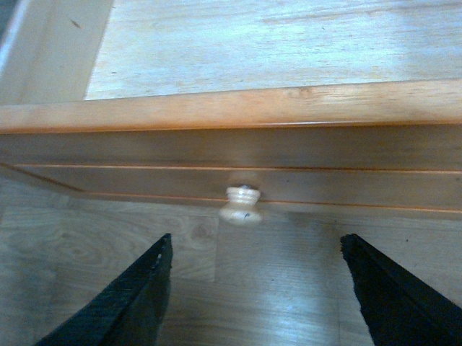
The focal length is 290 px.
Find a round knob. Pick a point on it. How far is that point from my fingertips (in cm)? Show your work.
Where the fingertips would meet: pixel (253, 241), depth ≈ 10.0 cm
Round knob: pixel (240, 212), depth ≈ 14.8 cm
Ahead = object depth - fingertip depth = 14.8 - 10.0 = 4.8 cm
Right of the fingertips ≈ -0.3 cm
Down from the fingertips ≈ -0.4 cm
Straight-line distance = sqrt(ahead^2 + right^2 + down^2) = sqrt(4.8^2 + (-0.3)^2 + (-0.4)^2) = 4.8 cm
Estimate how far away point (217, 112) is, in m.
0.092
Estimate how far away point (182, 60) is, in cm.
23.7
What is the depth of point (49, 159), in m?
0.148
